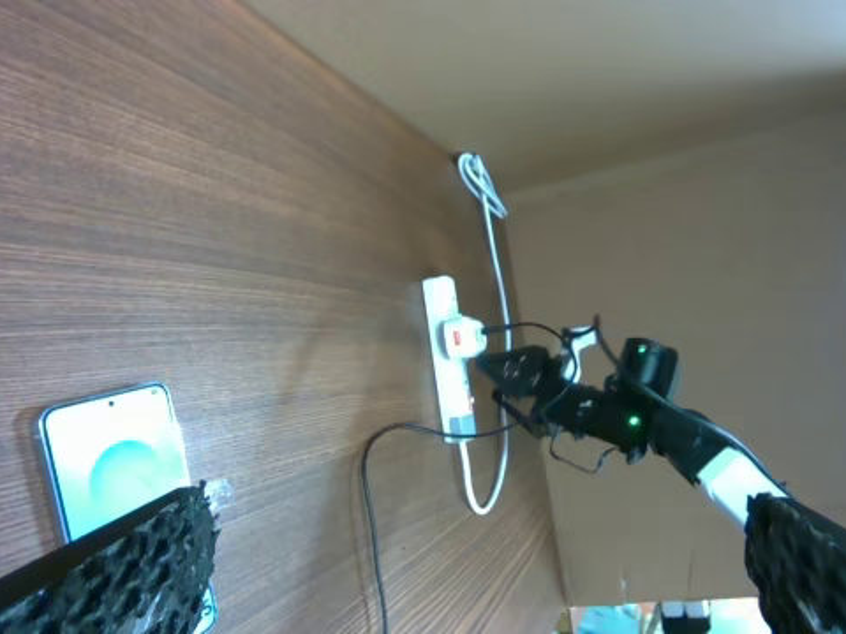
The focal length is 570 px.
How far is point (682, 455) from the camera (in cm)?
59.3
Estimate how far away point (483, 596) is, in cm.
70.8
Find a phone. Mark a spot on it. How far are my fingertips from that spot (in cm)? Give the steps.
Where the fingertips would meet: at (485, 521), depth ~ 9.5 cm
Phone: at (111, 439), depth ~ 29.4 cm
Forward = object depth - fingertip depth = 29.4 - 9.5 = 19.9 cm
Right of the fingertips ~ -19.6 cm
Down from the fingertips ~ 2.9 cm
Straight-line distance = sqrt(forward**2 + right**2 + down**2) = sqrt(19.9**2 + (-19.6)**2 + 2.9**2) = 28.1 cm
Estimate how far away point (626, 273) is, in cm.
102.9
